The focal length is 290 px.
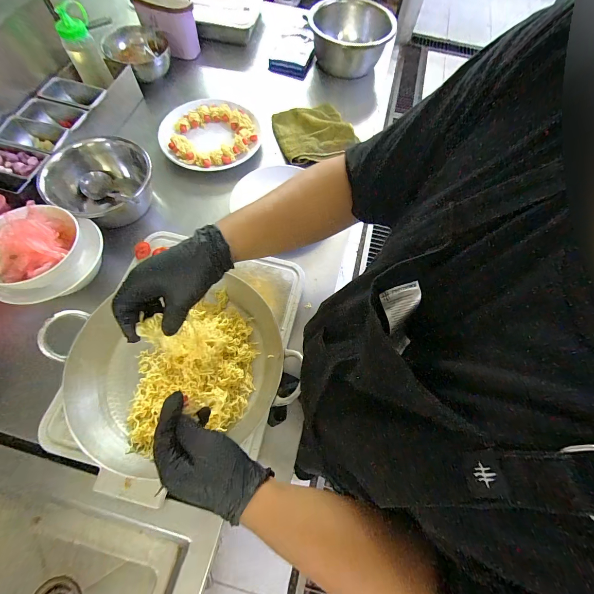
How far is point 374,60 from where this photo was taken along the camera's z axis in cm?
89.1

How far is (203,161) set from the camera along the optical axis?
70.8 centimetres

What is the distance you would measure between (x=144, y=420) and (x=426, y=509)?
1.302 ft

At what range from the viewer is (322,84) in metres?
0.956

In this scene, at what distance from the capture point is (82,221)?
552mm

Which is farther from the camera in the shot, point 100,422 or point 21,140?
point 21,140

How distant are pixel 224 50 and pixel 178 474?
51.90 inches

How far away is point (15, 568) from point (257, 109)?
1387 mm

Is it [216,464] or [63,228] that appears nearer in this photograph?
[216,464]

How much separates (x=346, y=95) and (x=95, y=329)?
105.0 centimetres

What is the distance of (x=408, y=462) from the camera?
0.293m

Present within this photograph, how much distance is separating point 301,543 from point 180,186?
2.393ft

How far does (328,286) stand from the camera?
2.110 ft

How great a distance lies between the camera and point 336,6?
859mm

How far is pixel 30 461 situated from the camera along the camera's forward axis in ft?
1.528

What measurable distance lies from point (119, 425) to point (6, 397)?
24.1 centimetres

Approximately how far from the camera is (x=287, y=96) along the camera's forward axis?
3.190ft

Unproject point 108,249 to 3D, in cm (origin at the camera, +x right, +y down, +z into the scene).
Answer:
(-39.9, -10.0, 60.7)

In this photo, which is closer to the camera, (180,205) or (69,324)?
(69,324)

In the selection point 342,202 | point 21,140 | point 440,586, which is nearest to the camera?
point 440,586

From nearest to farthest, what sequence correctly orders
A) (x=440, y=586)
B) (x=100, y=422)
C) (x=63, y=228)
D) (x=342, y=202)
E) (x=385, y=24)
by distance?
(x=440, y=586) → (x=342, y=202) → (x=100, y=422) → (x=63, y=228) → (x=385, y=24)

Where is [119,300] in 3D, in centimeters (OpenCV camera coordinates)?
(-18.4, 0.4, 29.6)

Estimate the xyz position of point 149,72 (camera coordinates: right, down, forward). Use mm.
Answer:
(-436, -660, 843)
